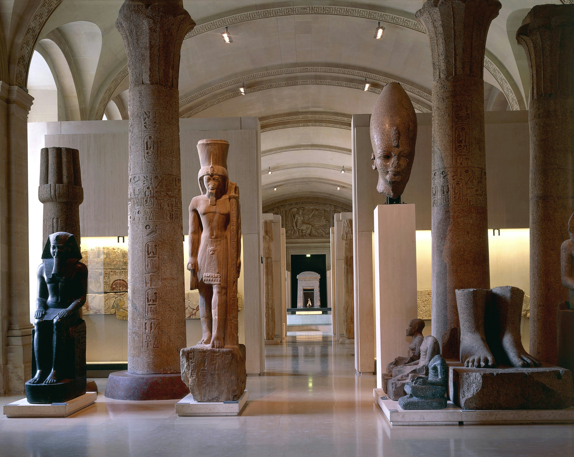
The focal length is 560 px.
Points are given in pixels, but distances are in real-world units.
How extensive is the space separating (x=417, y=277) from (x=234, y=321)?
5479 mm

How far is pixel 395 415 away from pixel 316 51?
41.7 ft

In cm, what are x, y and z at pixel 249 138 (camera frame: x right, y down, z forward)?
(-69, -166, 1033)

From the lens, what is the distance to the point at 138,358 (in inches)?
301

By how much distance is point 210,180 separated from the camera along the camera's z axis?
6.86 metres

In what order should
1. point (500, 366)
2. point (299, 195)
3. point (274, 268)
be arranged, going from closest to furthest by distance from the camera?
point (500, 366) → point (274, 268) → point (299, 195)

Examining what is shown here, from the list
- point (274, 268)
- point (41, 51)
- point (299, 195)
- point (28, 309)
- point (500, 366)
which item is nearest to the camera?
point (500, 366)

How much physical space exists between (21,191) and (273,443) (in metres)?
6.19

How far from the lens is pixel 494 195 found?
10.3 meters

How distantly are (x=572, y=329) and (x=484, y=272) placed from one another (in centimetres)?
122

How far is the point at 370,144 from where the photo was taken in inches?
403

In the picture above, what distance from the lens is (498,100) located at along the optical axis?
1689 centimetres

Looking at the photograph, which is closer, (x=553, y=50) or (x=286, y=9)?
(x=553, y=50)

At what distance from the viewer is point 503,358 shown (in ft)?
20.4

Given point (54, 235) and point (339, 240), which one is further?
point (339, 240)

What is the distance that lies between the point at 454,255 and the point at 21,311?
6.62 metres

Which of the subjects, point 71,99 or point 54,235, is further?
point 71,99

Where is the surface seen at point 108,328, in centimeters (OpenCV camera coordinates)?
(-350, 196, 1091)

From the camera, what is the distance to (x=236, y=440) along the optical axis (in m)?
5.32

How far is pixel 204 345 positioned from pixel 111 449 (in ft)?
6.12

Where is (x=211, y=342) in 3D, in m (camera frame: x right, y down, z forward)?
(-0.91, 1.37, 6.70)

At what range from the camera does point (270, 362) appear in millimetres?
11852

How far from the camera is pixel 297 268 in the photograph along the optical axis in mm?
40188
